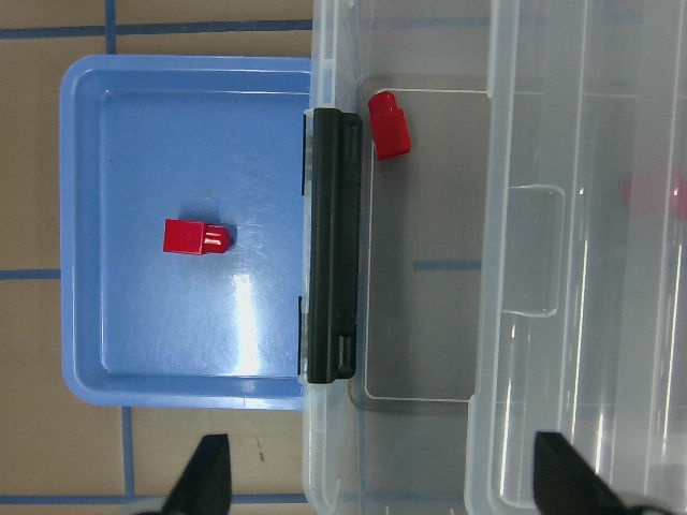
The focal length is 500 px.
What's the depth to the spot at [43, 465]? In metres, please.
0.513 metres.
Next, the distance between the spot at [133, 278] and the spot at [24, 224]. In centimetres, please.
12.3 centimetres.
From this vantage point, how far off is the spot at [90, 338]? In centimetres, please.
49.5 centimetres.
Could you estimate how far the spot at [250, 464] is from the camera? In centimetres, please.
51.0 centimetres.
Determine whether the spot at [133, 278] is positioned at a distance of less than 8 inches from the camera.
No.
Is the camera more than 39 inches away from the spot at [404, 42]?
No.
